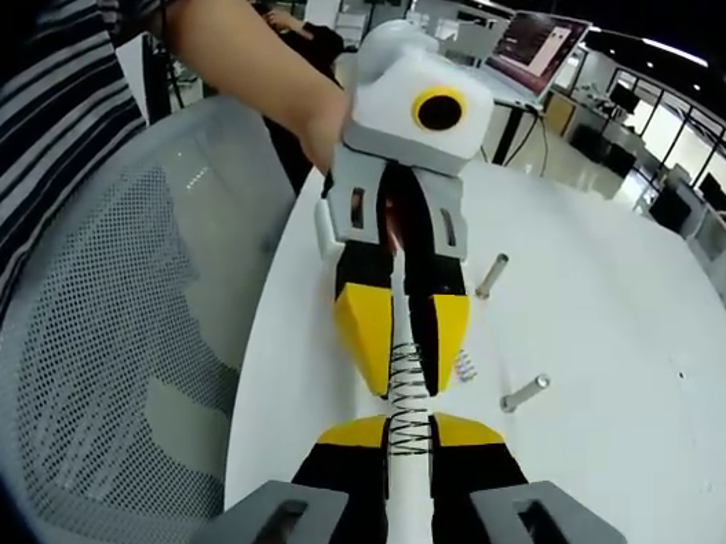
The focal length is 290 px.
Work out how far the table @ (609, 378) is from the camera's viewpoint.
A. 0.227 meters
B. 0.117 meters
A
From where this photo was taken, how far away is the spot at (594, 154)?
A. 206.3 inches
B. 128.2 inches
B
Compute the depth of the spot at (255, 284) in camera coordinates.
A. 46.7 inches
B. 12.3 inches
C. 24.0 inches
B
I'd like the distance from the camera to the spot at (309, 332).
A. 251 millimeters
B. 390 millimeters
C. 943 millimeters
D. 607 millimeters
A
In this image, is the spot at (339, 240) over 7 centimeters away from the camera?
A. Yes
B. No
A
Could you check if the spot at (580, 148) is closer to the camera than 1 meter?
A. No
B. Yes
A
